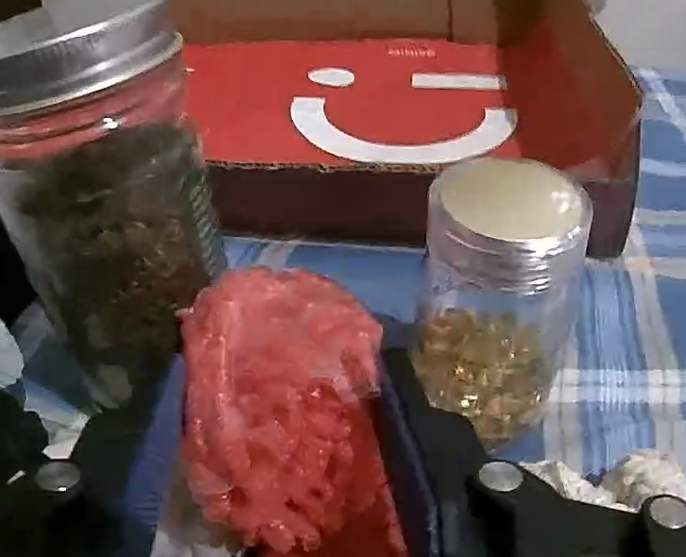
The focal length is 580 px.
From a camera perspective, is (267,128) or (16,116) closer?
(16,116)

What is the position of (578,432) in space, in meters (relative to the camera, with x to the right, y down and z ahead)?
(0.074, 0.049, 0.168)

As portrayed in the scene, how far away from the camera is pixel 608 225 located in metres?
0.216

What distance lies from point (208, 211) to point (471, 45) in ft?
1.115

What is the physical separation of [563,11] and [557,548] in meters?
0.321

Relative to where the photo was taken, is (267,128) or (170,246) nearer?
(170,246)

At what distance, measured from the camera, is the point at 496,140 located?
0.997ft

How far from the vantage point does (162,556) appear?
12.6cm

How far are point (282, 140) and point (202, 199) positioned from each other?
0.176m

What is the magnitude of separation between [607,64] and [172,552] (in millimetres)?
243

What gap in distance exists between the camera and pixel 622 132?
0.630ft

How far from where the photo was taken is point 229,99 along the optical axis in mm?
361

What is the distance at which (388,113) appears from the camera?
33.6 centimetres

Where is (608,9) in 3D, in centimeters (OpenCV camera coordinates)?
(60.6, -57.0, 110.0)

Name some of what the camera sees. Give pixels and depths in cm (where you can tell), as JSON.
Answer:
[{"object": "open red cardboard box", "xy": [403, 106], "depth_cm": 34.3}, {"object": "beige rope toy", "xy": [620, 479]}, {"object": "red fluffy soft toy", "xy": [289, 464], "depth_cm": 11.0}, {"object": "tall dark-filled jar", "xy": [91, 200], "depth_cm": 11.9}]

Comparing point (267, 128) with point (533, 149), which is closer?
point (533, 149)

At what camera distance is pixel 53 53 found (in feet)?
0.313

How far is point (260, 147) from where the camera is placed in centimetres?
30.6
